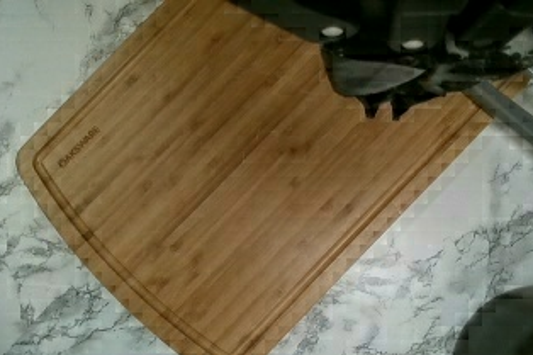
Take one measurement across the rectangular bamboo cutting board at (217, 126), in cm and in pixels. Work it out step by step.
Physical span ≈ 29.2 cm
Endpoints: (127, 40), (355, 259)
Span in the image = √((355 - 127)² + (259 - 40)²) = 316 px
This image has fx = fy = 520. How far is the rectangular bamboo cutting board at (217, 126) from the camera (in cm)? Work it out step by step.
Distance from the camera = focal length × physical span / span in the image = 520 × 29.2 / 316 = 48.1 cm
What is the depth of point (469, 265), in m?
0.47
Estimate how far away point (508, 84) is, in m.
0.46
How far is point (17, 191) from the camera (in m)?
0.49
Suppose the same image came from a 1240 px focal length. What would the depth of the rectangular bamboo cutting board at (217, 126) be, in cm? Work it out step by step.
Distance from the camera = focal length × physical span / span in the image = 1240 × 29.2 / 316 = 114.6 cm
